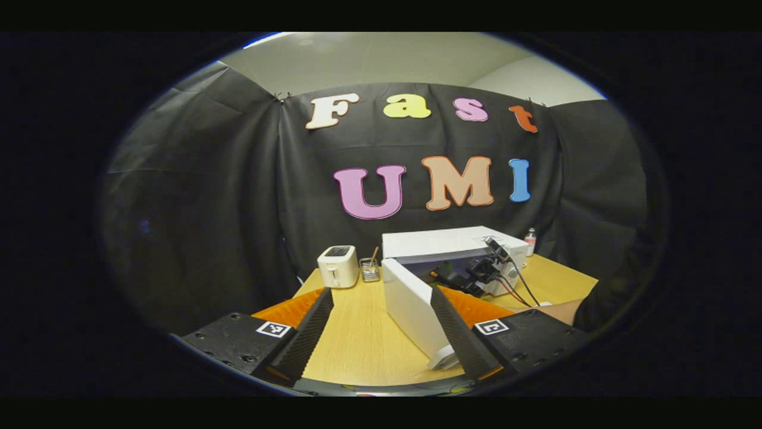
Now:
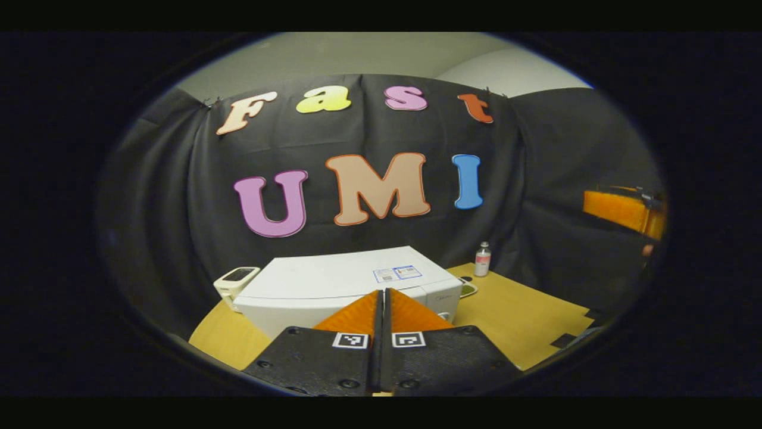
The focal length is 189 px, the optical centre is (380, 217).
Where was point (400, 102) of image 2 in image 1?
[468, 114]
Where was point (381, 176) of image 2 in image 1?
[460, 173]
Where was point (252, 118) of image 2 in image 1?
[341, 116]
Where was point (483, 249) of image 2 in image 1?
[531, 233]
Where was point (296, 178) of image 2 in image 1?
[396, 171]
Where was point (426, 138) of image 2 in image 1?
[490, 145]
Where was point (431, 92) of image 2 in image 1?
[489, 104]
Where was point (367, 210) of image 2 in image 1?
[450, 199]
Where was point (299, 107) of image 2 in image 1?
[386, 111]
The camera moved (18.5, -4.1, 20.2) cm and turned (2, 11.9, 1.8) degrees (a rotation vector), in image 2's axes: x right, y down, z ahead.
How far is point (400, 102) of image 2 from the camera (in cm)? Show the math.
Match in image 1: (468, 114)
Lens distortion: too large to triangulate
Depth by eye ~ 69.0 cm
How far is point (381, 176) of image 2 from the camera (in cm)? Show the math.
Match in image 1: (460, 173)
Lens distortion: too large to triangulate
Depth by eye ~ 67.9 cm
